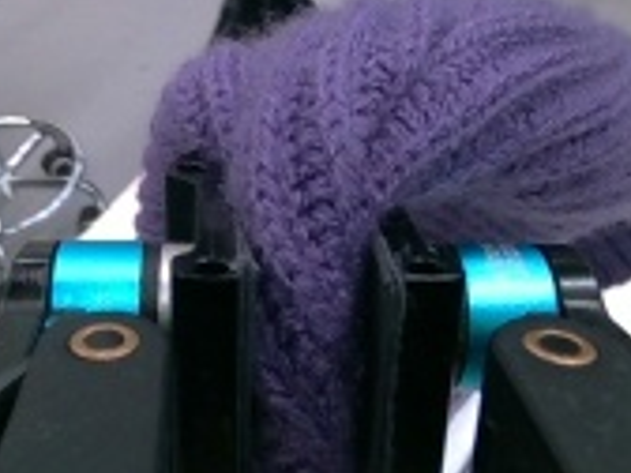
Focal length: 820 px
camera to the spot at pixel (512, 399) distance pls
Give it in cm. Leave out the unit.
7.0
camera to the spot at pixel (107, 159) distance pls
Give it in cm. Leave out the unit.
160.2
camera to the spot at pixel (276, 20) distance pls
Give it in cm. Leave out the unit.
149.1
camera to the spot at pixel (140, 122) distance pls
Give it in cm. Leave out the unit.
167.5
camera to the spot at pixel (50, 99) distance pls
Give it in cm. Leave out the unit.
175.3
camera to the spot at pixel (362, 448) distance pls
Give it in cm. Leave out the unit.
9.1
